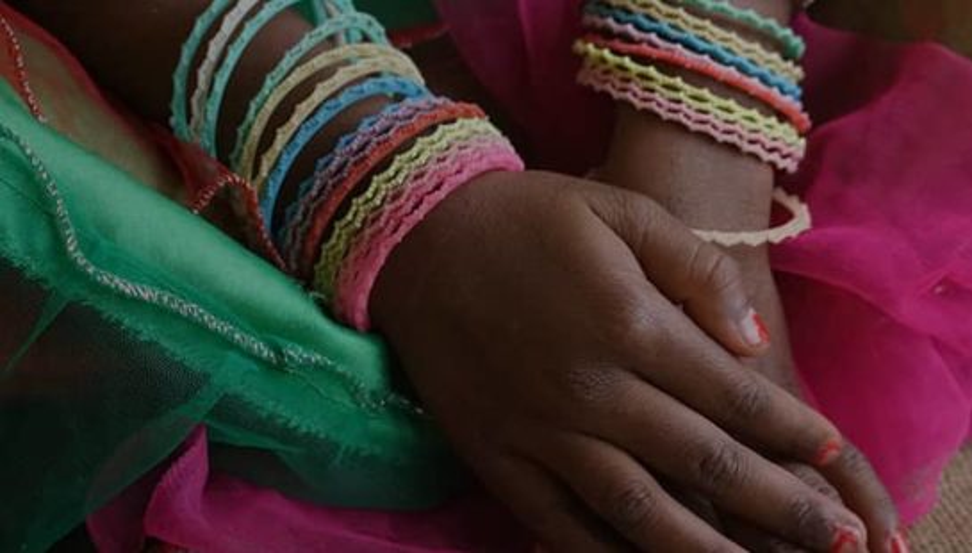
Q1. How much distance separates the camera from the colorful bangle at (x=712, y=74)?
A1. approximately 58.1 cm

Q2. What's the range from the camera to the surface at (x=311, y=216)?
A2. approximately 56.5 cm

Q3. Tell me if the surface at (x=516, y=79) is farther away than the surface at (x=614, y=427).
A3. yes

Q4. How far away from the viewer does the blue bangle at (x=346, y=143) sit?
A4. approximately 56.5 cm

Q5. Looking at this photo, what's the depth of the yellow bangle at (x=689, y=93)?
A5. approximately 58.2 cm

Q6. how far is it the blue bangle at (x=346, y=143) to the colorful bangle at (x=712, y=74)
A6. approximately 10.0 cm

Q7. what depth is the surface at (x=512, y=459) at
A7. approximately 54.0 cm

